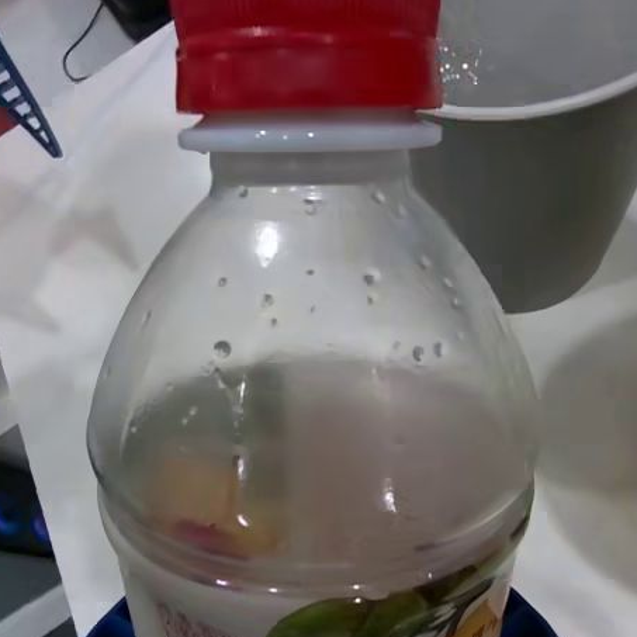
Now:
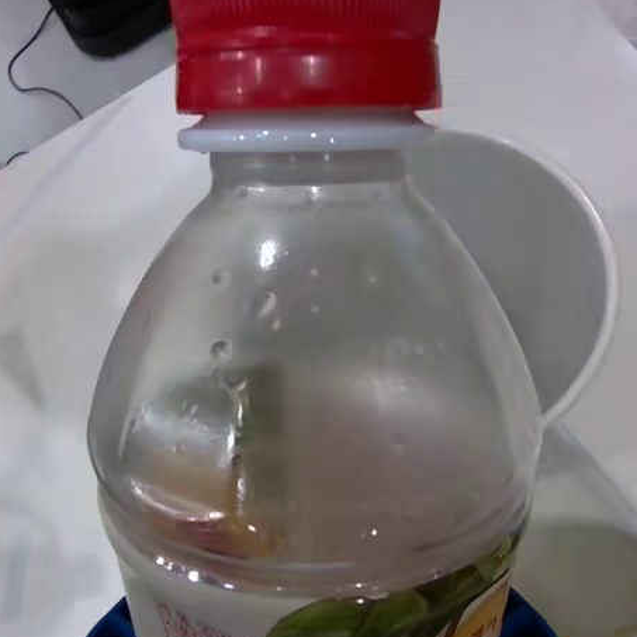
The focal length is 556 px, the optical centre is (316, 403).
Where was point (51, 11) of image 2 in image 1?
[102, 5]
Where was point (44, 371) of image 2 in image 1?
[134, 239]
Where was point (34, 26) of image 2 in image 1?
[86, 20]
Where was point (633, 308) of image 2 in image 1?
out of view
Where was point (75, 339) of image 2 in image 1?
[162, 209]
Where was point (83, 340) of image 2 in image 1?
[170, 209]
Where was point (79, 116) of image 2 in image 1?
hidden
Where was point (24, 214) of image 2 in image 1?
[107, 113]
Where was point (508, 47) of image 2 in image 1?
out of view
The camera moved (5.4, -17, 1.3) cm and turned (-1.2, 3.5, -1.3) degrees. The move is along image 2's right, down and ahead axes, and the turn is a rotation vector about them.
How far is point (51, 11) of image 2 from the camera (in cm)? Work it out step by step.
Match in image 1: (102, 5)
Lens distortion: too large to triangulate
Depth by eye ~ 223.1 cm
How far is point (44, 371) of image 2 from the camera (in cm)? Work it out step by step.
Match in image 1: (134, 239)
Lens distortion: small
Without the rotation = (134, 239) rotated by (1.2, -3.5, 1.3) degrees = (98, 218)
Disparity in y = 218 - 371 = -153 px
Pixels from centre = 218 - 403 = -185 px
Depth = (focal length * move down - pixels from centre * move ahead) / disparity = (556 * (-17) - (-185) * 1.3) / (-153) = (-9452 - (-240.5)) / (-153) = -9211.5 / (-153) = 60.2 cm
